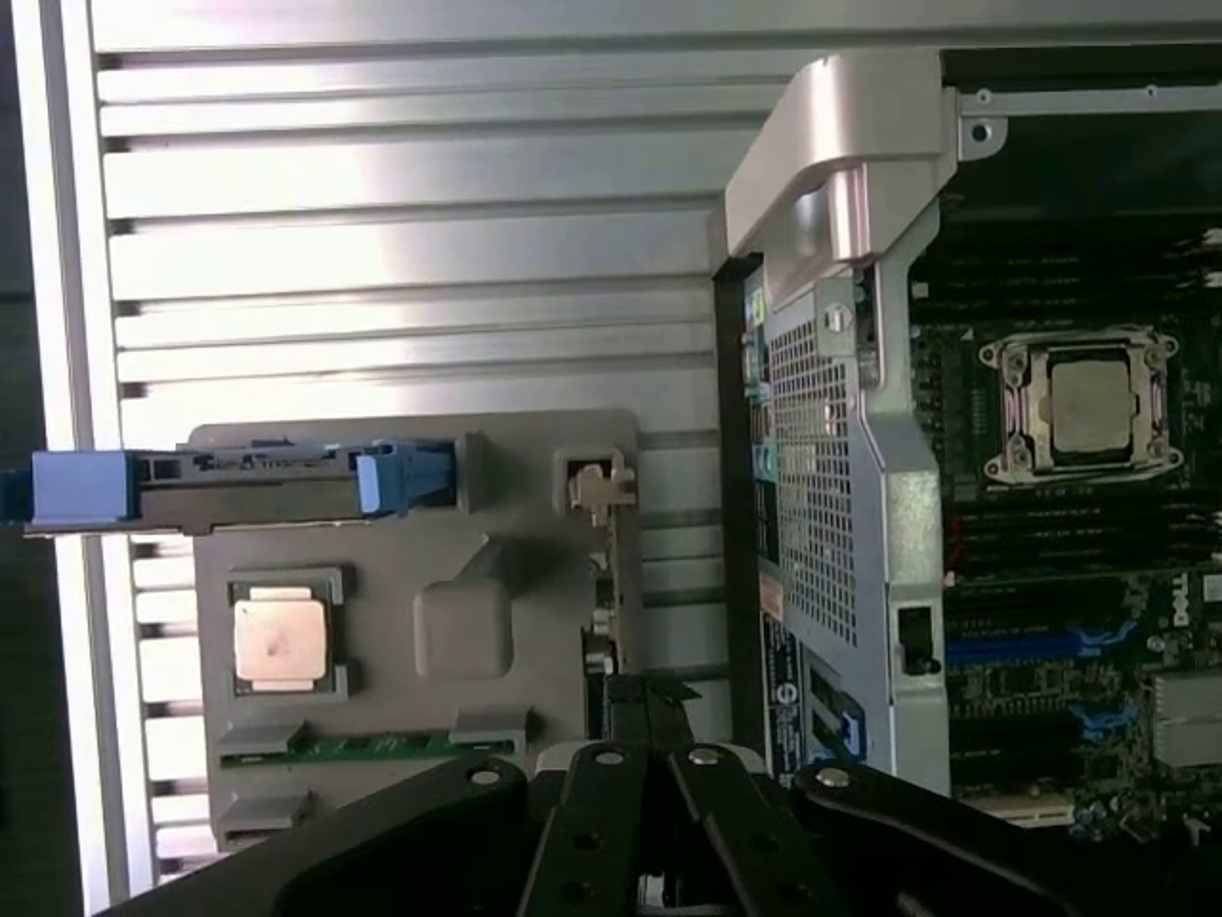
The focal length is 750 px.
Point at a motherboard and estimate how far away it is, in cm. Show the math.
Pixel: (1066, 335)
Edges: (1065, 220), (1065, 828)
Size in pixels = 828 - 220 = 608 px
Actual size ~ 29.4 cm
Distance = focal length * actual size / size in pixels = 750 * 29.4 / 608 = 36.3 cm
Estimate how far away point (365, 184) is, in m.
0.370
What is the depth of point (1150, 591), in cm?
37.3
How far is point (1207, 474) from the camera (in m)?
0.373
